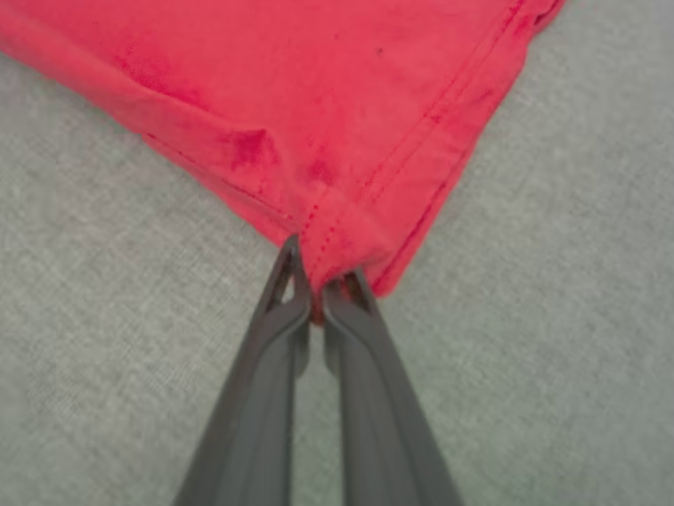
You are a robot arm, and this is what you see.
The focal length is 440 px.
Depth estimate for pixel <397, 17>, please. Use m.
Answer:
0.166 metres.
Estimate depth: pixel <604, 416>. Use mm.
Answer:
150 millimetres.
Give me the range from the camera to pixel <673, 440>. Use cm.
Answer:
15.4 centimetres.
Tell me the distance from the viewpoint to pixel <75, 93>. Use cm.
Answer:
13.7 centimetres.
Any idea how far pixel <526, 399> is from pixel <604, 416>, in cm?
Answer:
2.8 centimetres.
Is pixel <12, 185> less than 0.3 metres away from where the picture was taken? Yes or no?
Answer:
Yes.
